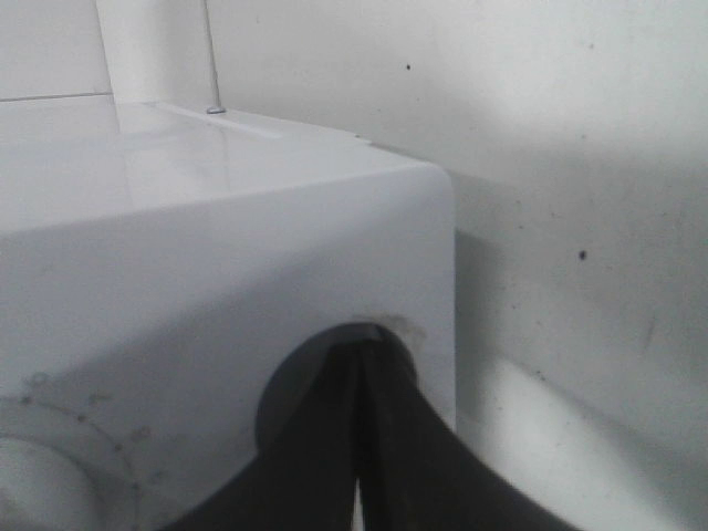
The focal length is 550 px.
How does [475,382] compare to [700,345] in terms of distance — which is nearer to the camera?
[700,345]

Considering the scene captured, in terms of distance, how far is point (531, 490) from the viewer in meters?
0.134

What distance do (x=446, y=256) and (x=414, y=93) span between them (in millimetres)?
54

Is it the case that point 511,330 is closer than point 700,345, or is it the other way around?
point 700,345

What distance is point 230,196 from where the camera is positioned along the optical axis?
0.294 feet

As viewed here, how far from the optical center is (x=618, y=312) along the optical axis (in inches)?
4.00

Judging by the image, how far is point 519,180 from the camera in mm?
118

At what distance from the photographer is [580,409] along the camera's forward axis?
115 millimetres

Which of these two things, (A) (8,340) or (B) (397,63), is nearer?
(A) (8,340)

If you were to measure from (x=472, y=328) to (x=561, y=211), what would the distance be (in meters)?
0.045

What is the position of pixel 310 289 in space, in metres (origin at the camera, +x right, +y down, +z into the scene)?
(-0.008, 0.008, 0.099)

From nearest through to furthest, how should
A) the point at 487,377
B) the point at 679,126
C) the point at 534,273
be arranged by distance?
the point at 679,126 < the point at 534,273 < the point at 487,377

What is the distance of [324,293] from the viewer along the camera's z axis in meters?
0.101

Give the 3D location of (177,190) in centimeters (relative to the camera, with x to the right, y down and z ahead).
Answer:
(-3.0, -0.9, 9.5)

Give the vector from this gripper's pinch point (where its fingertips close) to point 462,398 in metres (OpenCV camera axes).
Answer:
(0.030, 0.012, 0.033)

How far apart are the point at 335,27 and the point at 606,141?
0.109 metres

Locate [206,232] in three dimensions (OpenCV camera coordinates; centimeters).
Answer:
(-2.4, -0.2, 8.9)

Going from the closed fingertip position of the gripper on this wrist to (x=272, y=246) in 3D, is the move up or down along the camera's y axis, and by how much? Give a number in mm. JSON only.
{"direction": "up", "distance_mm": 31}

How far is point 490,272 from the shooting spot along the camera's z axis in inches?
5.20

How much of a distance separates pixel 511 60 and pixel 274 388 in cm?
8.0

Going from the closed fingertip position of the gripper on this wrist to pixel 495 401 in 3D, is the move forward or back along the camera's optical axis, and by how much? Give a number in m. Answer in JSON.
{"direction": "forward", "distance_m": 0.020}

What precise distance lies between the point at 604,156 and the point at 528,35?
0.095 feet

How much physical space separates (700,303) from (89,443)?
9.8 cm

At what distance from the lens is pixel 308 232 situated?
9.7cm

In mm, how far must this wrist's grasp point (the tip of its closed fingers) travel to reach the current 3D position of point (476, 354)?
40

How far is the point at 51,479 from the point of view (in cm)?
7.9

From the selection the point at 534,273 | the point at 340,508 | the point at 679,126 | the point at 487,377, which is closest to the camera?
the point at 340,508
